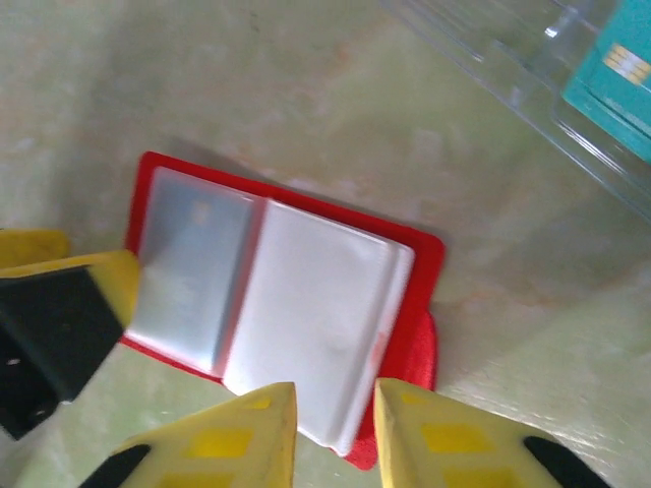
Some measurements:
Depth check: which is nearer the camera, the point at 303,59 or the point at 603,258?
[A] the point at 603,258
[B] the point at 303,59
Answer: A
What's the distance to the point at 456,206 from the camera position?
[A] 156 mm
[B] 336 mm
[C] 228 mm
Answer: A
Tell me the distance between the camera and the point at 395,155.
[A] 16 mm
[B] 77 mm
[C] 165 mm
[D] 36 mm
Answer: C
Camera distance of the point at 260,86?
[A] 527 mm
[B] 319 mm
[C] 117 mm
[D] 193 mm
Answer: D
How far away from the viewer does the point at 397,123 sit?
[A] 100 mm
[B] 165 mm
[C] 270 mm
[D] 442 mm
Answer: B
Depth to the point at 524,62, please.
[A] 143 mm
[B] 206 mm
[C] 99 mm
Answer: A
